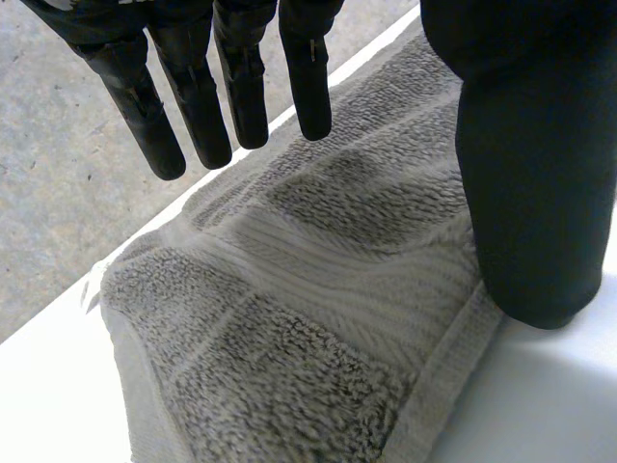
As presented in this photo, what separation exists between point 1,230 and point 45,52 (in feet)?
0.778

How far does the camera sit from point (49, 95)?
1.620ft

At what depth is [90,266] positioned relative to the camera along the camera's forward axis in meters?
0.537

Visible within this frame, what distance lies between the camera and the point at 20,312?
50.3cm

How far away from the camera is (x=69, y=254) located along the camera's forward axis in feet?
1.720

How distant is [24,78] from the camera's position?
47.9 centimetres

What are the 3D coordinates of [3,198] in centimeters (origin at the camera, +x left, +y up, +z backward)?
(39.3, 4.7, -48.1)

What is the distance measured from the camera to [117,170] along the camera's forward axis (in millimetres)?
543

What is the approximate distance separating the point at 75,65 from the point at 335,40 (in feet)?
1.424

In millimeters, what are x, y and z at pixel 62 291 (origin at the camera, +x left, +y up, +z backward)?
(345, -80, -524)

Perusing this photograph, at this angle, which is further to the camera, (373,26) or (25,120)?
(373,26)

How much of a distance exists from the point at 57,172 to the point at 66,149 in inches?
1.27

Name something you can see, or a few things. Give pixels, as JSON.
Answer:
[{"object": "cloth", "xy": [290, 319]}]

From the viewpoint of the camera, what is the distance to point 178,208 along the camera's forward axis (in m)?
0.548

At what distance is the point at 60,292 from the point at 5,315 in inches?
2.62

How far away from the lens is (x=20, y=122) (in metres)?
0.482

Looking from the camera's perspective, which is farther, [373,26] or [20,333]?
[373,26]

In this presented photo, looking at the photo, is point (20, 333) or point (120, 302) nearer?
point (120, 302)
